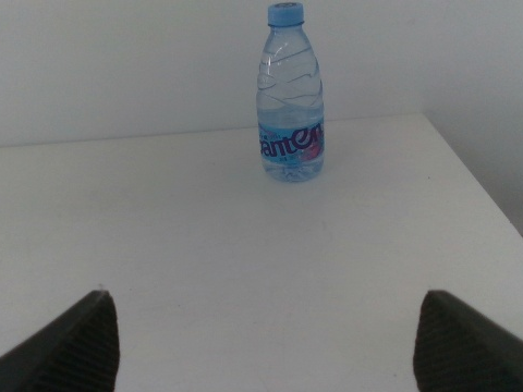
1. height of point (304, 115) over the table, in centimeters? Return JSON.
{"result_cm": 7.2}
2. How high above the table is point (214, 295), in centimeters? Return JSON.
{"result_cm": 0.0}
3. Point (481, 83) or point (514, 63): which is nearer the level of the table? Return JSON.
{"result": "point (481, 83)"}
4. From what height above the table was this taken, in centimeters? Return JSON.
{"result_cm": 24.6}
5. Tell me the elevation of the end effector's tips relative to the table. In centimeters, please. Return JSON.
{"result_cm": 15.9}
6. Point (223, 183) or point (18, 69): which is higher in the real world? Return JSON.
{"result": "point (18, 69)"}
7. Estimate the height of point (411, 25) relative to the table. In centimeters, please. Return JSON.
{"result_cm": 11.0}
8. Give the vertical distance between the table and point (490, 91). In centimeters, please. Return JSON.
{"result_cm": 2.3}
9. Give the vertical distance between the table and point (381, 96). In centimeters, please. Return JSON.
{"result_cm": 2.7}
